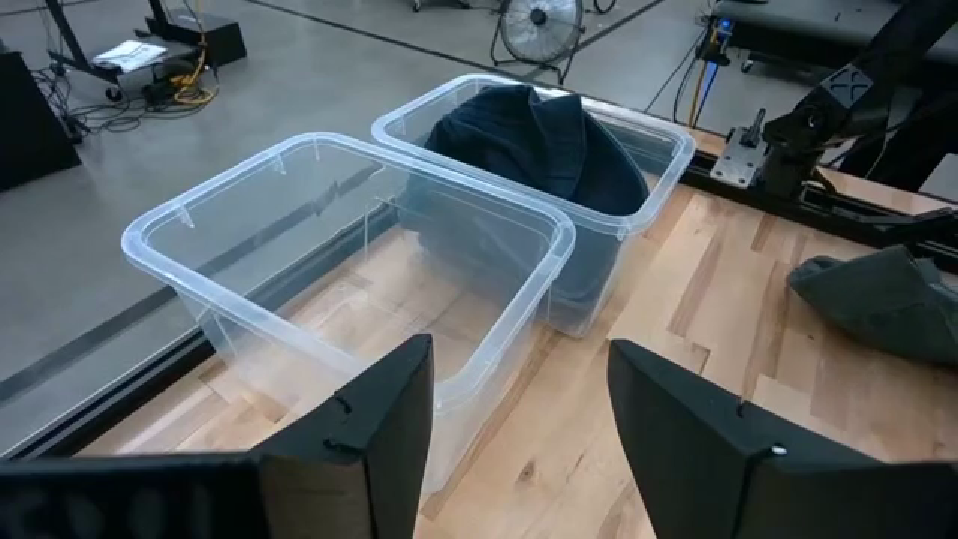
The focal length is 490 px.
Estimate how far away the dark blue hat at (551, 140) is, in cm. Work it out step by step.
Real size ≈ 18.4 cm
Endpoints: (457, 106), (640, 172)
Apparent size = √((640 − 457)² + (172 − 106)²) = 195 px
Depth = focal length × real size / apparent size = 490 × 18.4 / 195 = 46.2 cm
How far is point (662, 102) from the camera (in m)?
2.866
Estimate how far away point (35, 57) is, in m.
2.659
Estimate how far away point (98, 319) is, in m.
1.507
